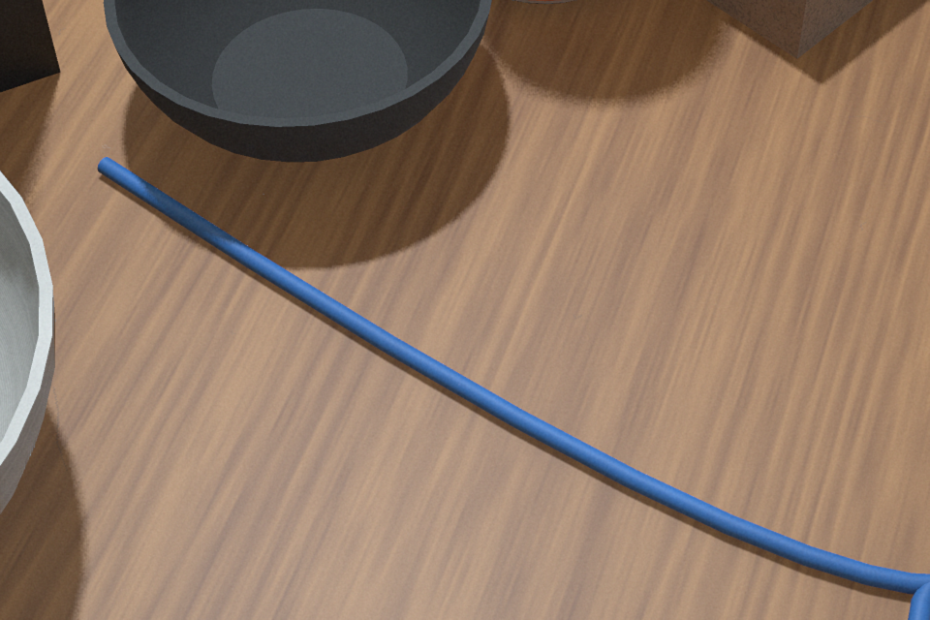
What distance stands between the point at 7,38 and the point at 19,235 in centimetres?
10.9

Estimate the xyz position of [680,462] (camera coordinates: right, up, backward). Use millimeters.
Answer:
(52, -37, -475)

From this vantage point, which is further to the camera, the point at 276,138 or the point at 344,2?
the point at 344,2

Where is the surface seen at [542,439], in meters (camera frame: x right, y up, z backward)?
(0.019, -0.032, -0.476)

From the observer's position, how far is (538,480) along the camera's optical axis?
1.549 ft

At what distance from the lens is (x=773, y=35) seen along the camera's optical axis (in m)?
0.559

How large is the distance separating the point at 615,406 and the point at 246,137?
0.382 feet

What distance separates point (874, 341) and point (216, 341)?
6.61 inches

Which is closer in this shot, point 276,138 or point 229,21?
point 276,138

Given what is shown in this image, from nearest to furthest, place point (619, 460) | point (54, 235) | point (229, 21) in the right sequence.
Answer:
1. point (619, 460)
2. point (54, 235)
3. point (229, 21)

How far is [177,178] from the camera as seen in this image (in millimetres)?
535

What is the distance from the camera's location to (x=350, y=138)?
50.1cm

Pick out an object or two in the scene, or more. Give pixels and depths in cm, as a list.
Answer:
- bowl [296,68]: 55.4 cm

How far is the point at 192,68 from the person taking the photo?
1.802ft

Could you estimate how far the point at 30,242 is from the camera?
1.464 feet

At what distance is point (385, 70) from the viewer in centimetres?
55.3

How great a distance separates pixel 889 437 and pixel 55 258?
0.726ft

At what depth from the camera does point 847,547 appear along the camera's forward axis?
1.506ft
